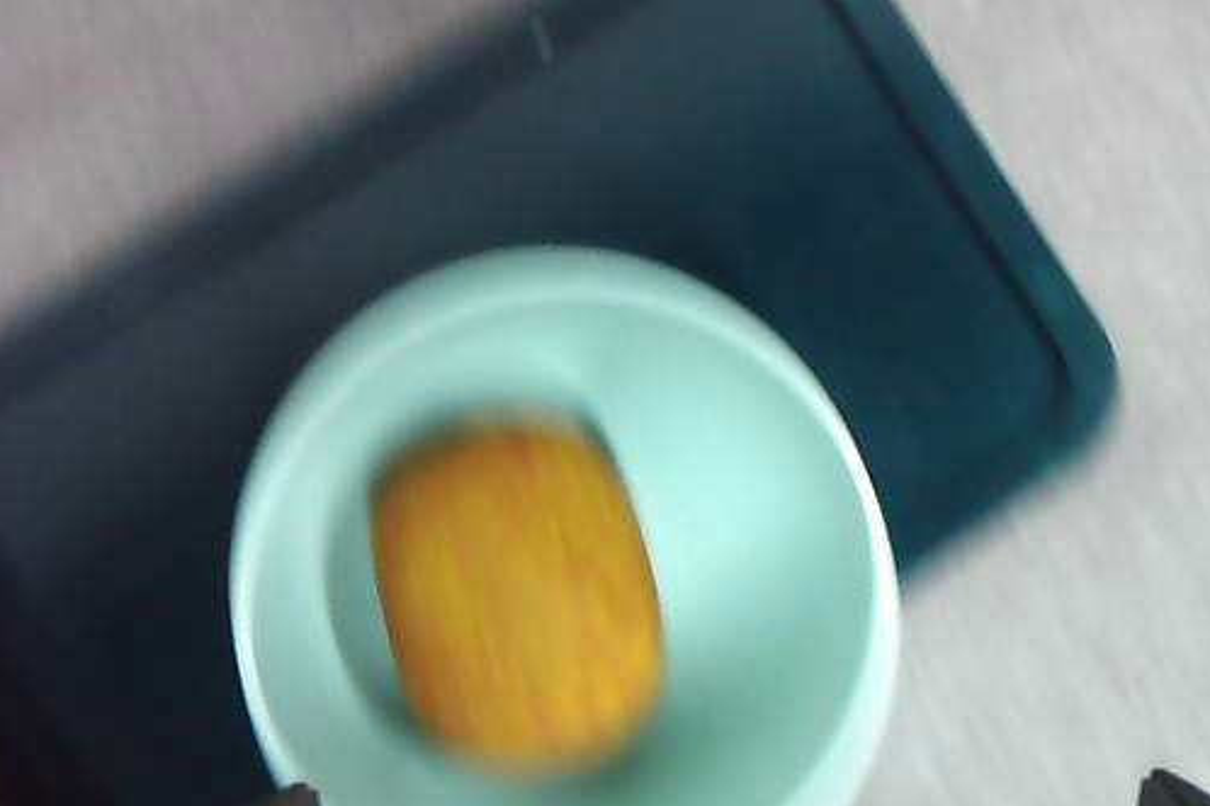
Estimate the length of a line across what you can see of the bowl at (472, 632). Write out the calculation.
True size ≈ 12.3 cm
Endpoints: (246, 699), (877, 513)
Apparent size = √((877 - 246)² + (699 - 513)²) = 658 px
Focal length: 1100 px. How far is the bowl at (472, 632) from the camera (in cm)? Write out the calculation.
Depth = focal length · true size / apparent size = 1100 · 12.3 / 658 = 20.6 cm
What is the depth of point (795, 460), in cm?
23.0
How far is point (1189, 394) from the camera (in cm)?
28.5
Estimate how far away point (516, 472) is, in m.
0.224
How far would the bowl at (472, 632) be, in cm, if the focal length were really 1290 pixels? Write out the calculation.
Depth = focal length · true size / apparent size = 1290 · 12.3 / 658 = 24.1 cm
